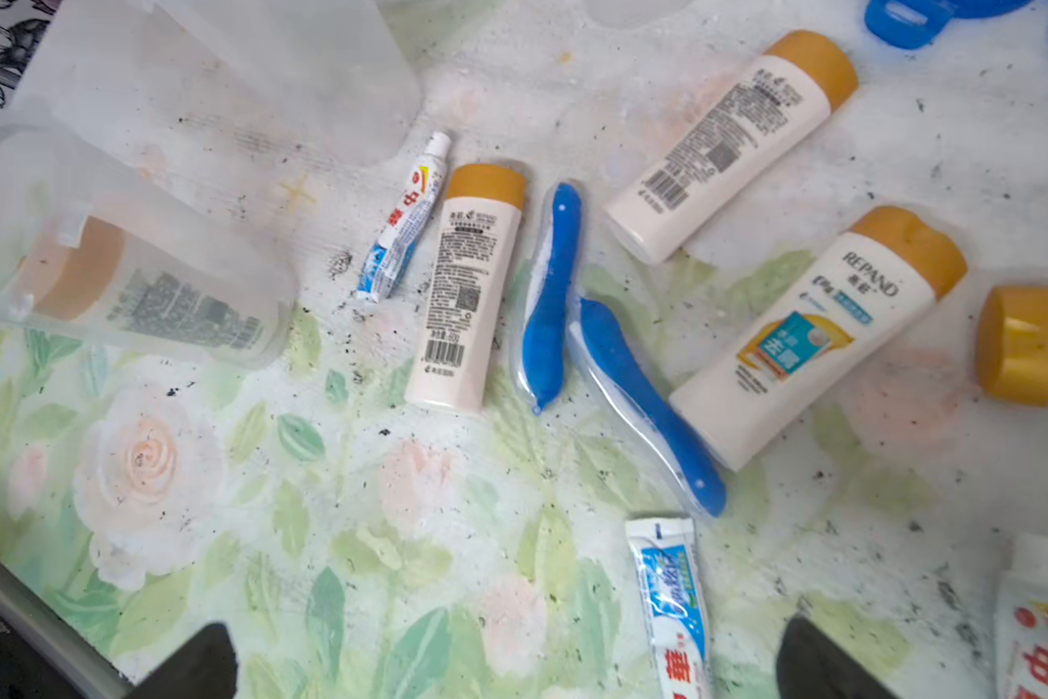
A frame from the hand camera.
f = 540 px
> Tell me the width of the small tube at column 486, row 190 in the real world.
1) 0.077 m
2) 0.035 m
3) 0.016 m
2
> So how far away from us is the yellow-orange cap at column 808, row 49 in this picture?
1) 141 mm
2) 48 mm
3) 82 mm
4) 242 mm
4
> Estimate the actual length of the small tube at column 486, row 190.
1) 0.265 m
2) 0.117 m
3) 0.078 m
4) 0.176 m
2
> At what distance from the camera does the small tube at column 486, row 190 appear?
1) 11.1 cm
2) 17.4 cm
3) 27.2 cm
3
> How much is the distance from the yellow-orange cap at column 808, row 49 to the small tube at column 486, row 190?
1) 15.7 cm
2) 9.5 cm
1
